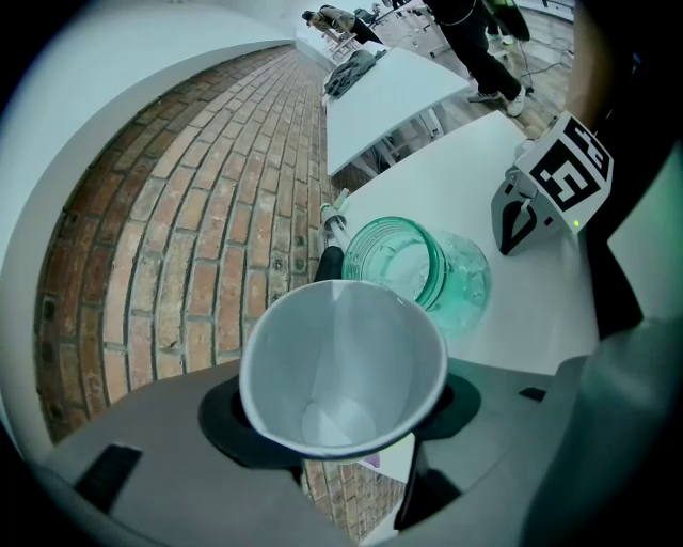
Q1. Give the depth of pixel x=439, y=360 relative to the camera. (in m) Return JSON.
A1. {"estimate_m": 0.066}

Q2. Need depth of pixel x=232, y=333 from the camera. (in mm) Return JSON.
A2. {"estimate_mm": 284}

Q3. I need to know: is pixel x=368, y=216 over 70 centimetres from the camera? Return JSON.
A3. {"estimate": false}

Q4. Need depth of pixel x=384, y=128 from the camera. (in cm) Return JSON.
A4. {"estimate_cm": 42.3}

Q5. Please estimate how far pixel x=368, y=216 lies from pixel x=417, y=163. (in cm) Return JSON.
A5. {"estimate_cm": 17.8}

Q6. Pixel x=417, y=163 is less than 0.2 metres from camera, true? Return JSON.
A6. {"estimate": false}

